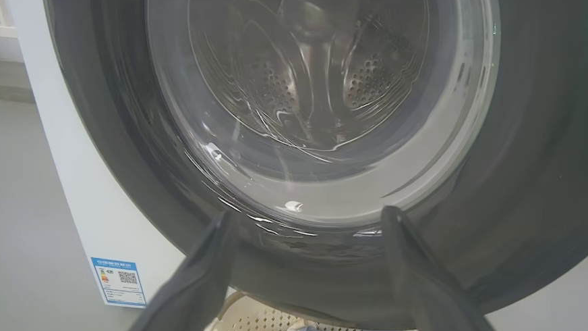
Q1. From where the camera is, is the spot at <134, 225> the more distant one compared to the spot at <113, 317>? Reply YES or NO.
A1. NO

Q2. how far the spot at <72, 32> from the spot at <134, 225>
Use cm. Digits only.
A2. 25.4

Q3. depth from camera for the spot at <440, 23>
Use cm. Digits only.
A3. 31.4

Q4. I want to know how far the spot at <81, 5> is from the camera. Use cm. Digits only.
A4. 28.1

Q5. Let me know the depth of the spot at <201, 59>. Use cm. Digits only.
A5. 35.4

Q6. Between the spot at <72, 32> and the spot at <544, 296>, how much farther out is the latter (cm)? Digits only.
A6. 35.4

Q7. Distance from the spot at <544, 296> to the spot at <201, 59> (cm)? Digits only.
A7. 77.4

